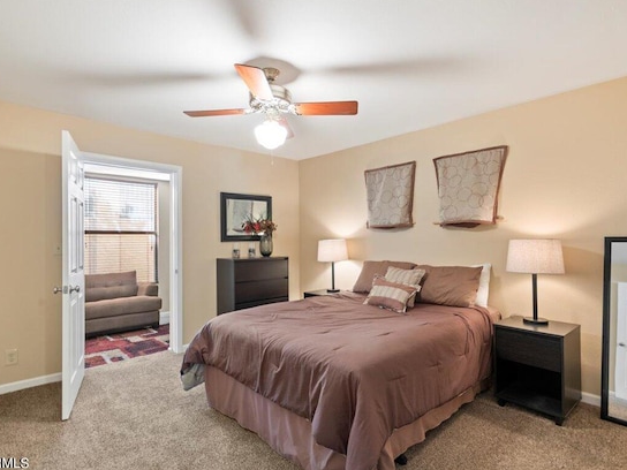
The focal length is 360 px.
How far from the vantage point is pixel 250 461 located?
6.76 feet

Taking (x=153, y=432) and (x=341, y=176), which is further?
(x=341, y=176)

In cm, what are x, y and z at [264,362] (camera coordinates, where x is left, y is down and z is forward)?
(29, 77, 218)

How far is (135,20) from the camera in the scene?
1.94 metres

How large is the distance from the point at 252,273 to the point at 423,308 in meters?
2.06

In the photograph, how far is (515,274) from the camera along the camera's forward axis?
3121 millimetres

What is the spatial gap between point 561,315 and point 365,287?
5.49 ft

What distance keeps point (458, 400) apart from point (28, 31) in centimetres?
351

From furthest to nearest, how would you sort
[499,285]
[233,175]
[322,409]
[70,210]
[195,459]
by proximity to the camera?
[233,175], [499,285], [70,210], [195,459], [322,409]

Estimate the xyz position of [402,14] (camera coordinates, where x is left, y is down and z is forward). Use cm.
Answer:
(-47, -115, 191)

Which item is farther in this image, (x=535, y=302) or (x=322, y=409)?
(x=535, y=302)

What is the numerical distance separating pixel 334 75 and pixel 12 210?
2910 millimetres

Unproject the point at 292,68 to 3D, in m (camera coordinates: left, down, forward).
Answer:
(0.14, -1.12, 2.47)

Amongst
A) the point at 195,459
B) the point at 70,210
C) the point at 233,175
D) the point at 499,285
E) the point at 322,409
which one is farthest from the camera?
the point at 233,175

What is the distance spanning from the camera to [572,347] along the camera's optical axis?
8.44 ft

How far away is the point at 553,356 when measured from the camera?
2476mm

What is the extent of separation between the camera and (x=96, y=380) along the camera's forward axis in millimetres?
3308

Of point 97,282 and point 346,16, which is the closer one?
point 346,16

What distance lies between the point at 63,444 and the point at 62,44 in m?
2.43

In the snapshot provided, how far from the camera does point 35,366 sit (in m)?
3.19

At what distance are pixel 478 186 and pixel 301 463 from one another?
2.66 m

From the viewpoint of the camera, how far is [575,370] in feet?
8.63

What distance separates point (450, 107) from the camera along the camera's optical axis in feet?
10.5
